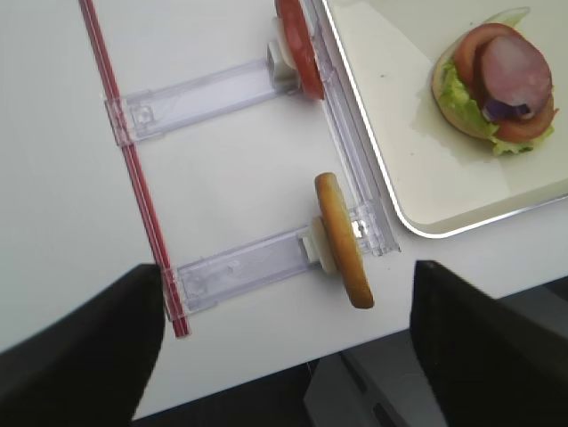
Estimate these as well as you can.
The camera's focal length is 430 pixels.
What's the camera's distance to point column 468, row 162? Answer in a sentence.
Point column 468, row 162 lies at roughly 349 mm from the camera.
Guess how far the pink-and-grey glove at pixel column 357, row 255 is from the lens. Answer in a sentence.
The camera can't see the pink-and-grey glove from here.
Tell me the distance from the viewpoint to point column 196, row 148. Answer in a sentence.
Point column 196, row 148 has a depth from the camera of 349 mm.
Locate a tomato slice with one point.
column 297, row 45
